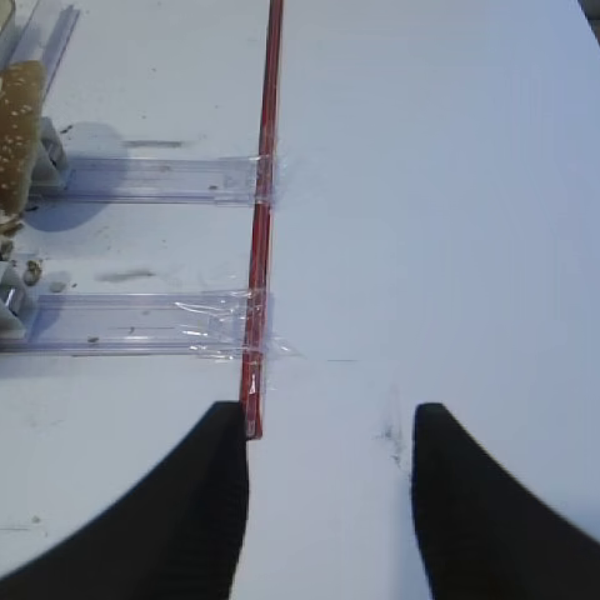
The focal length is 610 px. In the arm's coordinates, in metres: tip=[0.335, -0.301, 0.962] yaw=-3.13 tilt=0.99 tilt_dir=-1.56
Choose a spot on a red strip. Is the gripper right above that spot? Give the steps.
Red strip: pixel (263, 226)
Spot straight below the gripper: (329, 591)
Gap right in the image ≈ -0.041 m
Gap up in the image ≈ 0.202 m
Image right, in the arm's axes = (cos(yaw), sin(yaw)) = (cos(-3.13), sin(-3.13)) = (-1.000, -0.012)
Image up, in the arm's axes = (-sin(yaw), cos(yaw)) = (0.012, -1.000)
Move = gap right × image right + gap up × image up = -0.041 × (-1.000, -0.012) + 0.202 × (0.012, -1.000) = (0.043, -0.202) m
New position = tip + move = (0.335, -0.301) + (0.043, -0.202) = (0.378, -0.503) m
Distance to move = √(0.043² + (-0.202)²) = 0.207 m
Lined up (within 0.02 m)? 0.207 ≥ 0.02, so no
